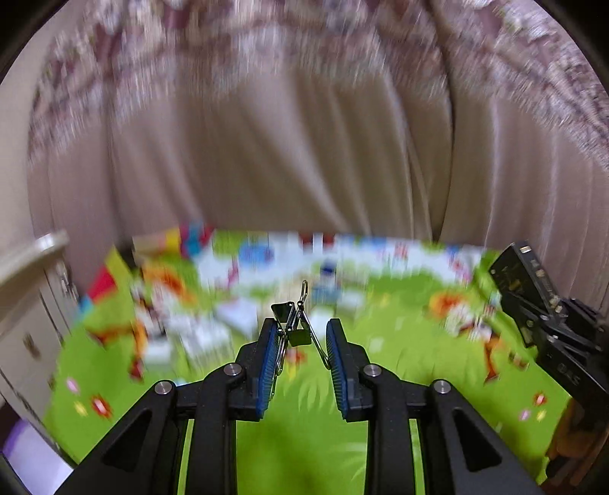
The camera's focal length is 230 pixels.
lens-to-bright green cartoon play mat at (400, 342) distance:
0.330 m
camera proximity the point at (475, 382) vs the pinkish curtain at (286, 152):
The point at (475, 382)
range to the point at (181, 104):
0.455 m
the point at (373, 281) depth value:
0.528 m
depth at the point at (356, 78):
0.387 m
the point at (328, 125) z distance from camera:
0.468 m
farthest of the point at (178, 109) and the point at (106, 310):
The point at (178, 109)
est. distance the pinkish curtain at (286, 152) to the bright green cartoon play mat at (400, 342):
0.457 m
